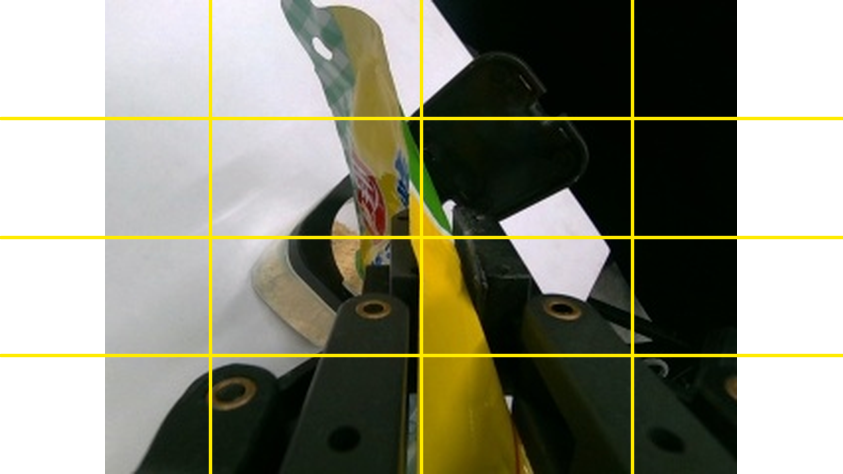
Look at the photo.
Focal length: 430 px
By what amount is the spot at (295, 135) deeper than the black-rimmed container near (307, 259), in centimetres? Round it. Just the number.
10
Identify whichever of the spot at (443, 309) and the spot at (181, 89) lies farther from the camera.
spot at (181, 89)
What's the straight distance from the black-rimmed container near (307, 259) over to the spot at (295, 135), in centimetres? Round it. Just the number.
14
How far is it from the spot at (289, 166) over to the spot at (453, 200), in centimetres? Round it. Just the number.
12
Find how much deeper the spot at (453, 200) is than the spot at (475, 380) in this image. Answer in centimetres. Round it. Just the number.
16
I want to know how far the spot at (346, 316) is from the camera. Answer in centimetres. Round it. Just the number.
7
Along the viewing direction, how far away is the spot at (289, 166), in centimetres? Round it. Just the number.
28
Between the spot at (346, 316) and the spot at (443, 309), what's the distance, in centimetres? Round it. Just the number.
2
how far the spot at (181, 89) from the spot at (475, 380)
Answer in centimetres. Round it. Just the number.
26
